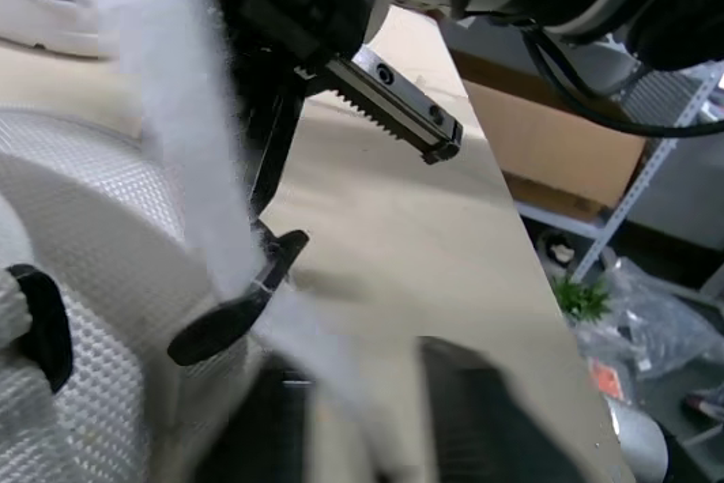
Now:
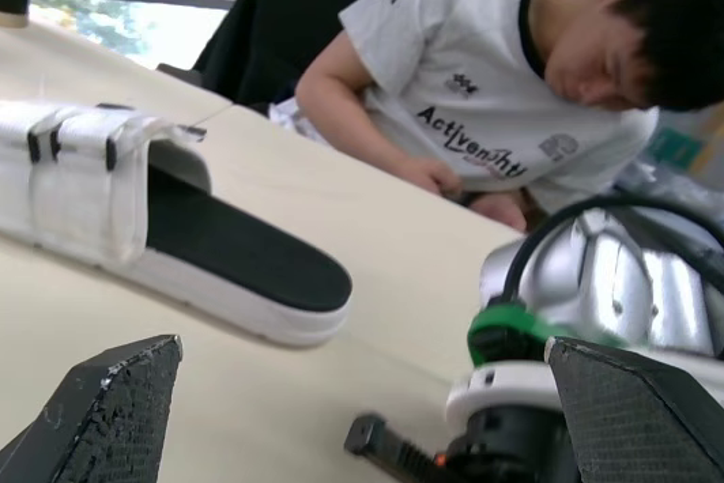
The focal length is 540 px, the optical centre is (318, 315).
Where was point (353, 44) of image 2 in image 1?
out of view
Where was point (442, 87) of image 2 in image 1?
out of view
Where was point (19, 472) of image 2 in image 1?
on the gripper
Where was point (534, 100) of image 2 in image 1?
out of view
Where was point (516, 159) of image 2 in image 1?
out of view
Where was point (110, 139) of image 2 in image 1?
out of view
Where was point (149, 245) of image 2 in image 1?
out of view
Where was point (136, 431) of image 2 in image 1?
on the gripper
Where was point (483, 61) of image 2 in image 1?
out of view
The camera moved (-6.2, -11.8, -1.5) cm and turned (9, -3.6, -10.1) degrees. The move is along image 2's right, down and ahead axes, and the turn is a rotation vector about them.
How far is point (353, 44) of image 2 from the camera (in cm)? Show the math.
In image 1: out of view, so can't triangulate
Estimated depth ≈ 87.0 cm
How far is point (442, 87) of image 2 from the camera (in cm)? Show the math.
In image 1: out of view, so can't triangulate
Estimated depth ≈ 86.5 cm
